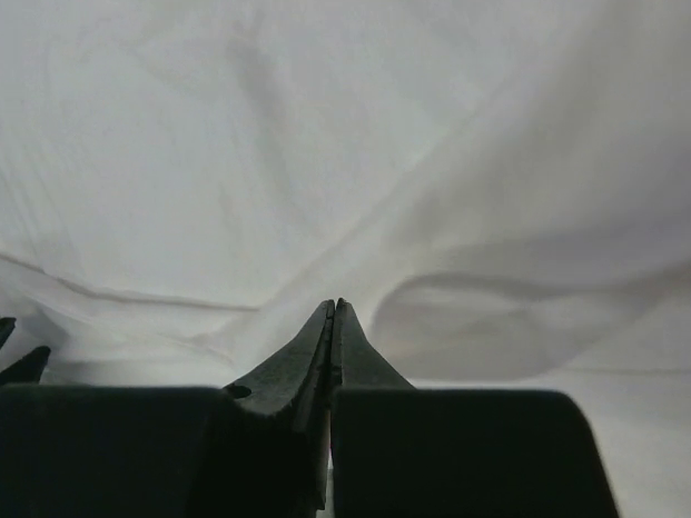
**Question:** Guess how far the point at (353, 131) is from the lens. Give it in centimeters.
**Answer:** about 18.1 centimeters

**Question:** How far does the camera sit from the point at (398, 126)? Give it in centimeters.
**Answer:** about 17.0 centimeters

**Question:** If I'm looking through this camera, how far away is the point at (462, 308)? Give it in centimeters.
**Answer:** about 18.6 centimeters

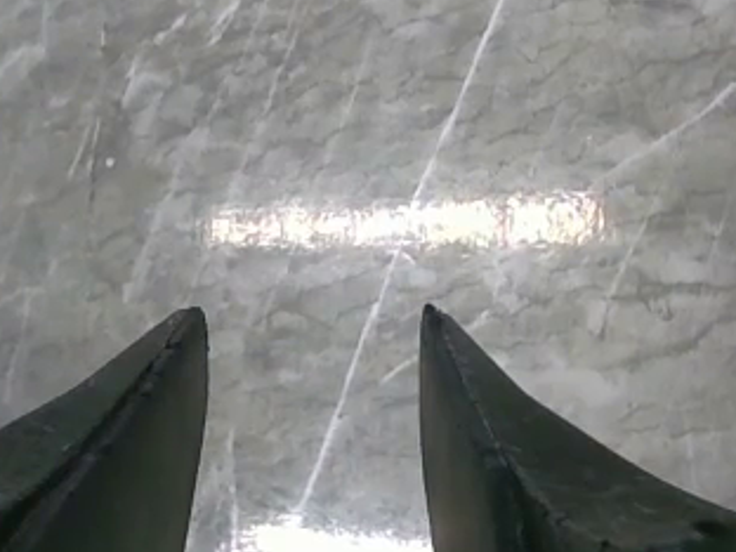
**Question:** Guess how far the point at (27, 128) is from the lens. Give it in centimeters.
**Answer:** about 41.1 centimeters

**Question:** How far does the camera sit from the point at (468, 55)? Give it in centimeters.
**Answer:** about 32.2 centimeters

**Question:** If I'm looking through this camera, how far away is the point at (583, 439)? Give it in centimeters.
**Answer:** about 9.5 centimeters

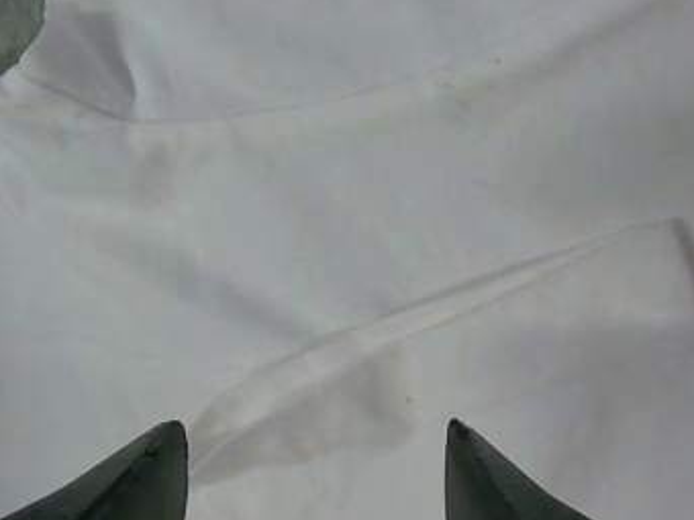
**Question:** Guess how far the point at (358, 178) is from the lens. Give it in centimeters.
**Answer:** about 22.6 centimeters

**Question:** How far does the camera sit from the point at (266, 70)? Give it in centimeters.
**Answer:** about 23.6 centimeters

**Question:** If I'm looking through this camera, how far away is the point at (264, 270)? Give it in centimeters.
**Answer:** about 25.2 centimeters

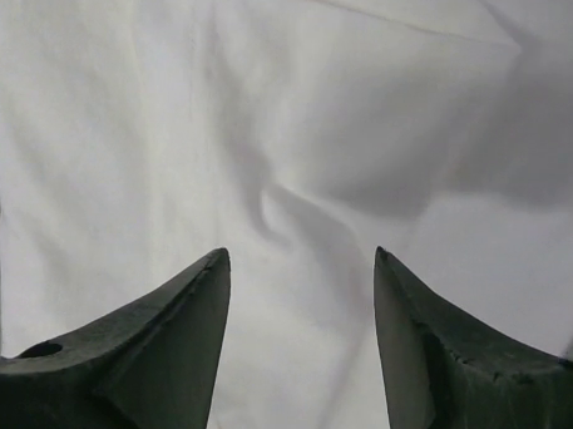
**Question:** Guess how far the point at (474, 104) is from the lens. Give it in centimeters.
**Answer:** about 16.6 centimeters

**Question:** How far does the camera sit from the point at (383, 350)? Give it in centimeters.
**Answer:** about 12.4 centimeters

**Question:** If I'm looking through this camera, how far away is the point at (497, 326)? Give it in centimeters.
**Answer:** about 20.6 centimeters

